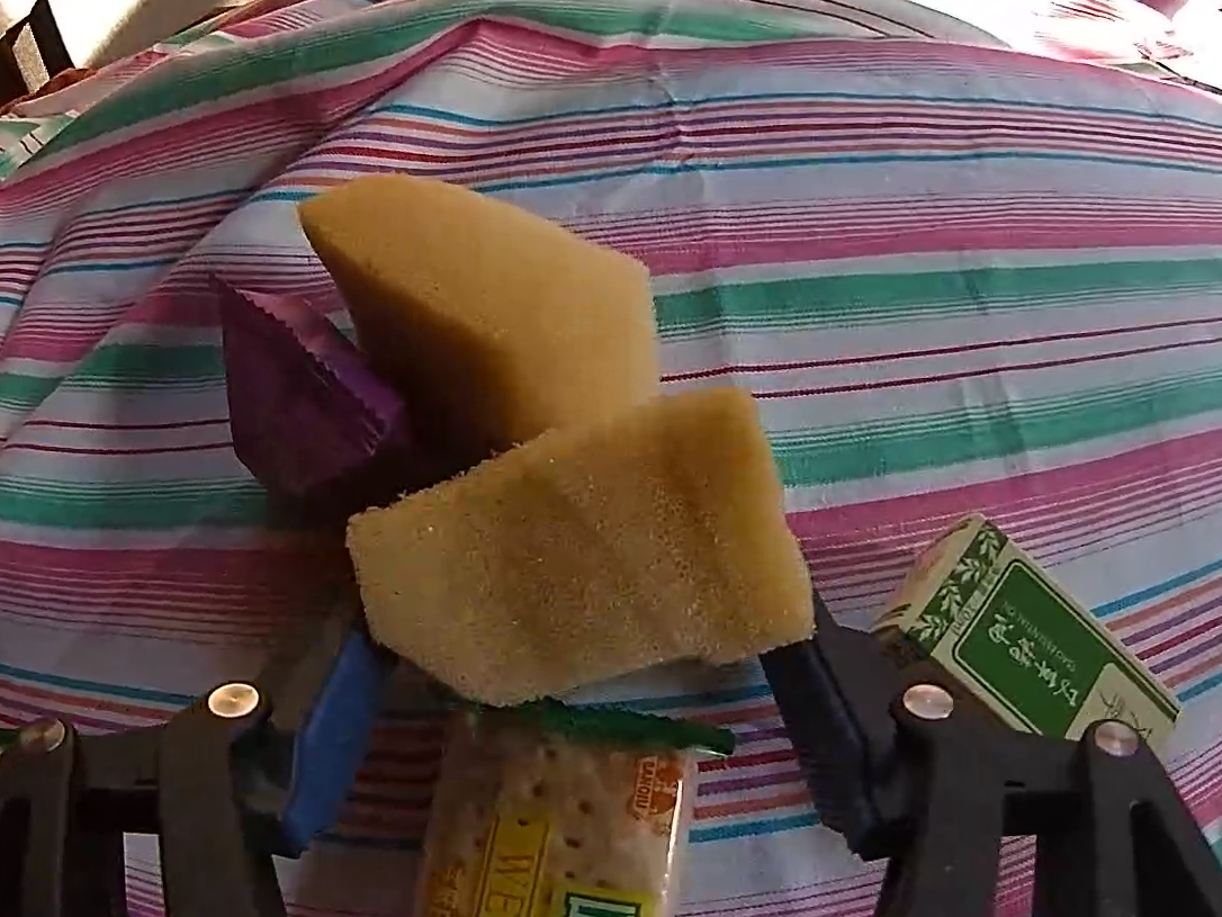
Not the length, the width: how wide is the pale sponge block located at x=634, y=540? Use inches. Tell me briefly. Approximately 1.4 inches.
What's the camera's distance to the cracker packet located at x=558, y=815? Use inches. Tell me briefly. The camera is 4.3 inches from the cracker packet located at x=558, y=815.
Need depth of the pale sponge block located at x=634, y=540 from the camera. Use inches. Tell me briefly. Approximately 3.7 inches.
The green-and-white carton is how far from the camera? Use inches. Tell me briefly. About 4.3 inches from the camera.
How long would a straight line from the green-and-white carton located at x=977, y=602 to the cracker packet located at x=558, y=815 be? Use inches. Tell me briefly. I get 3.4 inches.
